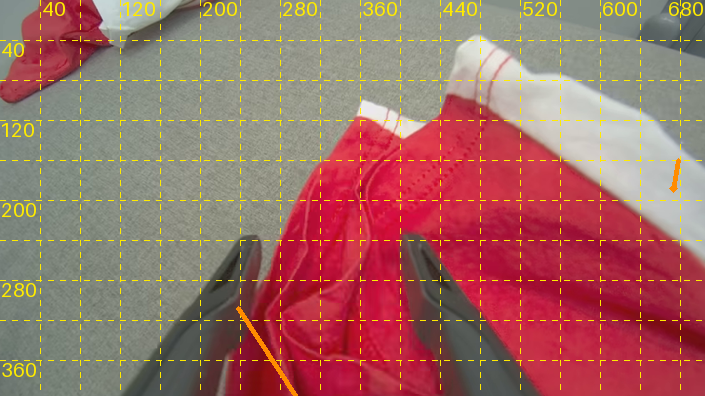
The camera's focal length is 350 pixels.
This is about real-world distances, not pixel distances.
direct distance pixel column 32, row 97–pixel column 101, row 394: 28.5 cm.
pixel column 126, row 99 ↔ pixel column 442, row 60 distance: 24.0 cm.
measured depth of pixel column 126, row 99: 26.1 cm.
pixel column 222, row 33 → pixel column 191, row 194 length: 16.9 cm.
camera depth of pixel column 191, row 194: 20.3 cm.
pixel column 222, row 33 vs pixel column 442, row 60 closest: Pixel column 442, row 60.
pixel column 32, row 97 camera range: 28.7 cm.
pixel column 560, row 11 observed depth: 54.7 cm.
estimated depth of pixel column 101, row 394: 15.1 cm.
